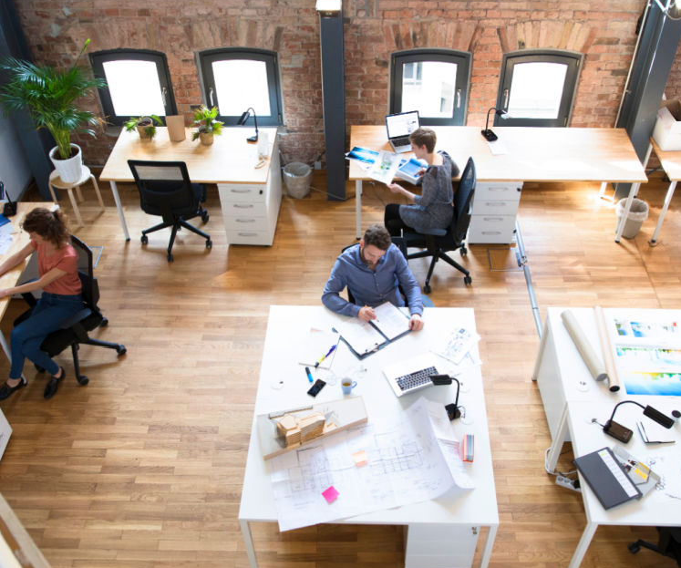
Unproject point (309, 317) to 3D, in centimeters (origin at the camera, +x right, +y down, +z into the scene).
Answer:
(-21, 23, 458)

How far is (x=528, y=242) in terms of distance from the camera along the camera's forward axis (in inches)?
259

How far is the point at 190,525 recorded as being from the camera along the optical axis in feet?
14.4

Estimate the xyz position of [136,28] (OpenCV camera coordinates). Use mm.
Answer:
(-2015, -2520, 6539)

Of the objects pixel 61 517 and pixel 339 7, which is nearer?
pixel 61 517

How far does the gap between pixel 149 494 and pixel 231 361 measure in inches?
49.5

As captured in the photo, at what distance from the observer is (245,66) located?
694 cm

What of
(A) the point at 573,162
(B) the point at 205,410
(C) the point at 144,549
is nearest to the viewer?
(C) the point at 144,549

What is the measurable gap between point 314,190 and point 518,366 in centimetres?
302

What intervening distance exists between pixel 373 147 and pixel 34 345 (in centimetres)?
347

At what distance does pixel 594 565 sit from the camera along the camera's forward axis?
4.20 meters

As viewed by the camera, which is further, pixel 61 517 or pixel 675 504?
pixel 61 517

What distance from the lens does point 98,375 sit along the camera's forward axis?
5.35m

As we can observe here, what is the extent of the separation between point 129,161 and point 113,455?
8.25ft

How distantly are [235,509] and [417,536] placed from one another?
128cm

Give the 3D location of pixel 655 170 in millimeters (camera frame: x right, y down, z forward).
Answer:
(3335, -1199, 7277)

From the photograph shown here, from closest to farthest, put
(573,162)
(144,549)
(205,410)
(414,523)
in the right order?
(414,523)
(144,549)
(205,410)
(573,162)

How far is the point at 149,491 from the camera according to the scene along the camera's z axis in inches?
180

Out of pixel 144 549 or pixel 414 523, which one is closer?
pixel 414 523

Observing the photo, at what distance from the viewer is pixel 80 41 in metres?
6.62

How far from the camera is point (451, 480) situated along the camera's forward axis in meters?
3.62

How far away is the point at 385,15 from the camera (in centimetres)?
641

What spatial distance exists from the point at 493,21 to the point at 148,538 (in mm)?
5349
